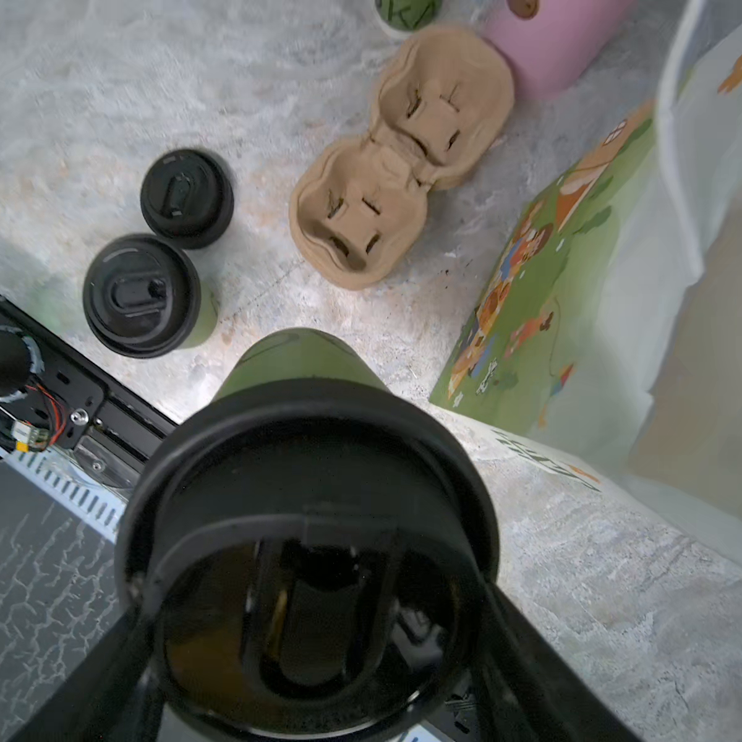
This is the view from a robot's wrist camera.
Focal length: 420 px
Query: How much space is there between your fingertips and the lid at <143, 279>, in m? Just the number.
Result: 0.268
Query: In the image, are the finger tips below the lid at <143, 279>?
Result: yes
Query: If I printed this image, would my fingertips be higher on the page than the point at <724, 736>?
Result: yes
